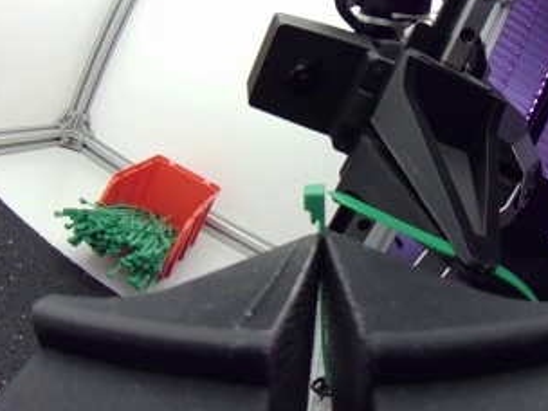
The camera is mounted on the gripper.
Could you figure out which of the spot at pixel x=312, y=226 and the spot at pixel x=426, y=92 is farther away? The spot at pixel x=312, y=226 is deeper.
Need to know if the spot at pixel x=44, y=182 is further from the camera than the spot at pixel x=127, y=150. no
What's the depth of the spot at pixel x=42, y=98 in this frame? Roughly 775 mm from the viewpoint.
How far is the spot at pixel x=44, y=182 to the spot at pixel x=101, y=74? 323 mm
